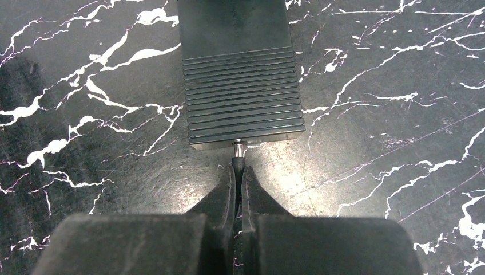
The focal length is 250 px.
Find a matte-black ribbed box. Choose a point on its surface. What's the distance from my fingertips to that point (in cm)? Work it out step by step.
Where the fingertips would meet: at (239, 172), depth ≈ 14.9 cm
Matte-black ribbed box: at (243, 101), depth ≈ 13.6 cm
Forward = object depth - fingertip depth = 13.6 - 14.9 = -1.3 cm
Right of the fingertips ≈ 0.2 cm
Down from the fingertips ≈ -4.0 cm
Straight-line distance = √(forward² + right² + down²) = √((-1.3)² + 0.2² + (-4.0)²) = 4.2 cm
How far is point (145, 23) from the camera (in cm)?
17.5
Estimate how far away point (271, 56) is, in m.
0.140
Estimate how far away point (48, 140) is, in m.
0.167
